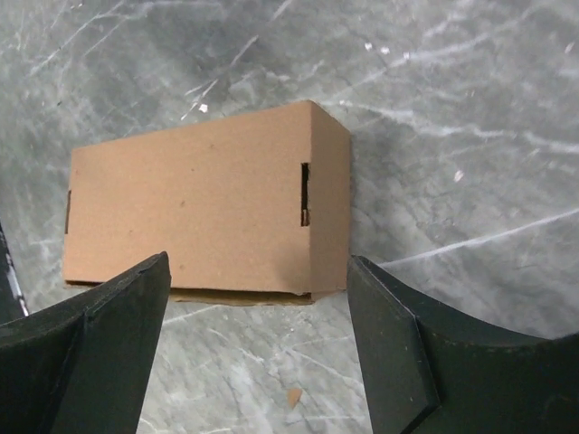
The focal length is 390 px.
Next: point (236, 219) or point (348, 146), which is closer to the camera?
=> Point (236, 219), by the look of it.
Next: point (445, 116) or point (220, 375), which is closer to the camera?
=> Point (445, 116), by the look of it.
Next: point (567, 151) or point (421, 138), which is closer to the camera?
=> Point (567, 151), by the look of it.
